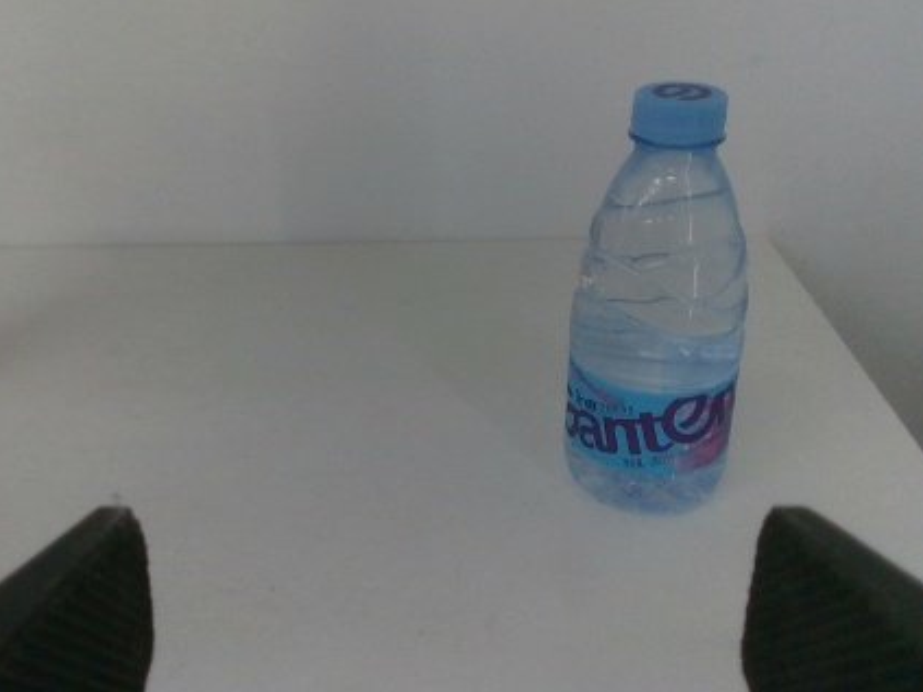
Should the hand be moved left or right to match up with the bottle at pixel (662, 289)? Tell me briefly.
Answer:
Right, judging by the image.
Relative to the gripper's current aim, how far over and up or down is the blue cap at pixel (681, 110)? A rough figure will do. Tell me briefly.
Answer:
Roughly 9 cm to the right and 2 cm up.
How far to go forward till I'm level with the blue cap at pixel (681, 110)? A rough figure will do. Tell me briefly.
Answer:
24 cm forward.
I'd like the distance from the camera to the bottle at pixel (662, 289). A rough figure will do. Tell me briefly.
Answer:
About 36 cm from the camera.
